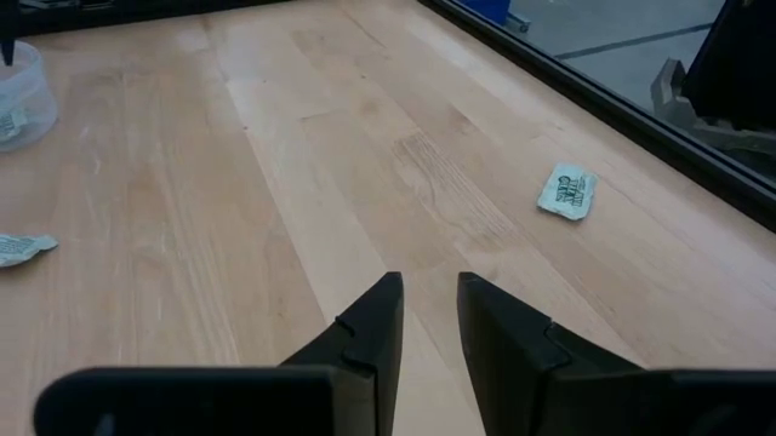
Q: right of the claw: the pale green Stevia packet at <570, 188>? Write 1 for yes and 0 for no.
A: 1
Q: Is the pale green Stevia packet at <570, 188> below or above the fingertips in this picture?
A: Above.
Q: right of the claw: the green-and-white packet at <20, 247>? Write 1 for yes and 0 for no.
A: 0
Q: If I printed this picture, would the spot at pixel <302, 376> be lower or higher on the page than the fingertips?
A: Lower.
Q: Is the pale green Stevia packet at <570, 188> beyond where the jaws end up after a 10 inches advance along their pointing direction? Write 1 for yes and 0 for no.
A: 0
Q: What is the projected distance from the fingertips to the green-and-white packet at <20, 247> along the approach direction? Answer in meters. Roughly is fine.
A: 0.12 meters.
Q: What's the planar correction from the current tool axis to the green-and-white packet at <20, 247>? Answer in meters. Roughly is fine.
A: Left 0.24 meters and down 0.04 meters.
